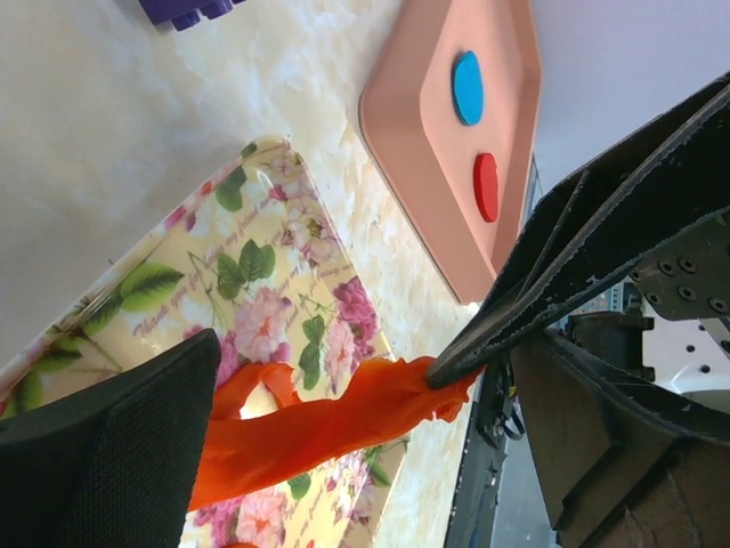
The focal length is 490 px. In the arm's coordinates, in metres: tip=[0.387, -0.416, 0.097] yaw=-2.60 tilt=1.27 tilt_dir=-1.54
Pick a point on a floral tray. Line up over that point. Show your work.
Floral tray: at (241, 268)
Where the gripper would land: (372, 337)
Error right in the picture ≈ 0.017 m, after correcting for the viewing angle (in raw pixels, the point is left of the landing spot)
Error up in the picture ≈ 0.027 m
Picture right, in the arm's axes = (cos(yaw), sin(yaw)) = (cos(-2.60), sin(-2.60)) = (-0.857, -0.516)
Picture up, in the arm's axes = (-sin(yaw), cos(yaw)) = (0.516, -0.857)
Move = error right * picture right + error up * picture up = 0.017 * (-0.857, -0.516) + 0.027 * (0.516, -0.857) = (-0.001, -0.032) m
Target = tip + move = (0.387, -0.416) + (-0.001, -0.032) = (0.386, -0.448) m
Length of the move = sqrt((-0.001)^2 + (-0.032)^2) = 0.032 m
Lined up to begin with (within 0.02 m)? 0.032 >= 0.02, so no
